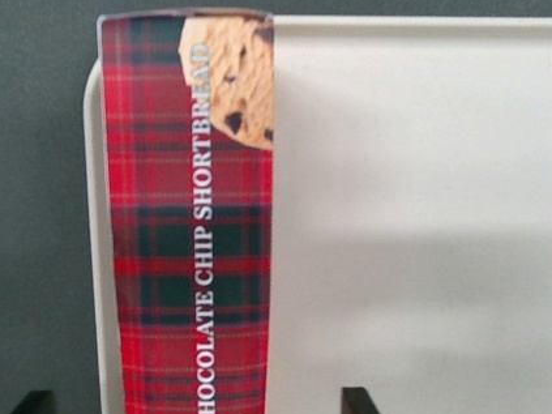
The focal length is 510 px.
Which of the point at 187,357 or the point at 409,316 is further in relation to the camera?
the point at 409,316

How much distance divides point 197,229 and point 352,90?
9.7 cm

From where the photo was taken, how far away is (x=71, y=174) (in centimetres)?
19.7

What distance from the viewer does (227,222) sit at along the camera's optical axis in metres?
0.146

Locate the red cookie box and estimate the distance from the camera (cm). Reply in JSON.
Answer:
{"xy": [189, 276], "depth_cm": 14.7}

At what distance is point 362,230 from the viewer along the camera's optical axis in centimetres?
21.6

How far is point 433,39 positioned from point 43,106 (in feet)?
0.512

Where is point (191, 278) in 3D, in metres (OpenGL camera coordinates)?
(-0.025, -0.021, -0.148)

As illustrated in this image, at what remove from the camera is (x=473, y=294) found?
0.745ft

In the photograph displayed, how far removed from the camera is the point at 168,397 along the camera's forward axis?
15.2 centimetres

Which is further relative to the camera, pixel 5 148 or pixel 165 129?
pixel 5 148

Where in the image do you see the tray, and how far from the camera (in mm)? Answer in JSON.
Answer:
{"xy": [463, 237], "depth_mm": 223}

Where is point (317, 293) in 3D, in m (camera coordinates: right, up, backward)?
(0.017, -0.037, -0.217)

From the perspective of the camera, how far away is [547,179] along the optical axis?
0.225 m

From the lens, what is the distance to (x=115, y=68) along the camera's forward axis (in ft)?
0.451

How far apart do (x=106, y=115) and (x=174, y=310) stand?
2.35 inches

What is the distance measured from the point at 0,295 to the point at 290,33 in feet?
0.521

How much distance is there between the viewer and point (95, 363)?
0.684 feet

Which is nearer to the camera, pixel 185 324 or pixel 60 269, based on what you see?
pixel 185 324
